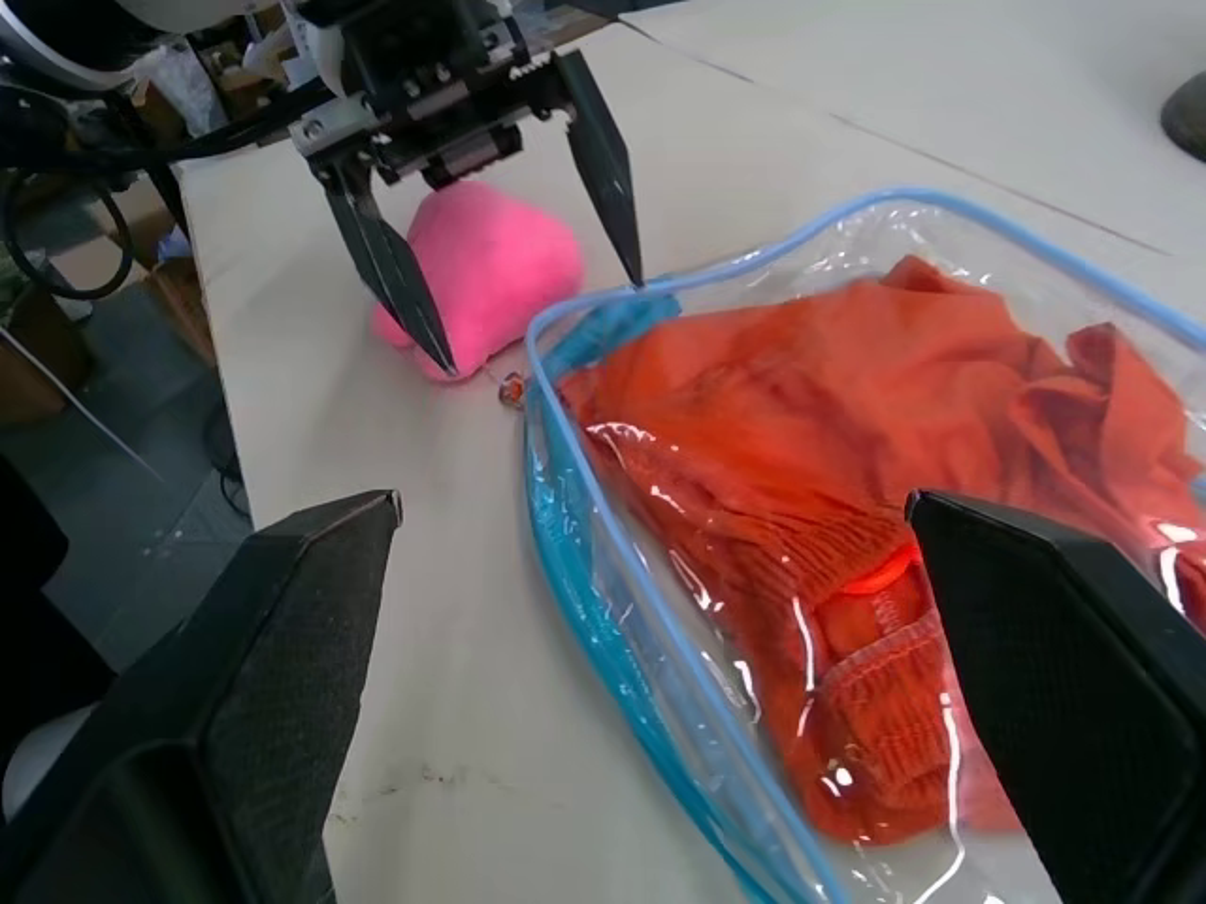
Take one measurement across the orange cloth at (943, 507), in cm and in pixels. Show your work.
Physical size ≈ 15.2 cm
Edges: (731, 638), (1157, 377)
Size in the image = √((1157 − 731)² + (638 − 377)²) = 500 px
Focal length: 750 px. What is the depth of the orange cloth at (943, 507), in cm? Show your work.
Distance = focal length × physical size ÷ size in the image = 750 × 15.2 ÷ 500 = 22.8 cm
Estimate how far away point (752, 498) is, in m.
0.220
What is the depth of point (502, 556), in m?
0.250
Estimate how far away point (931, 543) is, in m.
0.098
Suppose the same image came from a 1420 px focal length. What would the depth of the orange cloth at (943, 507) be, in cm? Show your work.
Distance = focal length × physical size ÷ size in the image = 1420 × 15.2 ÷ 500 = 43.2 cm
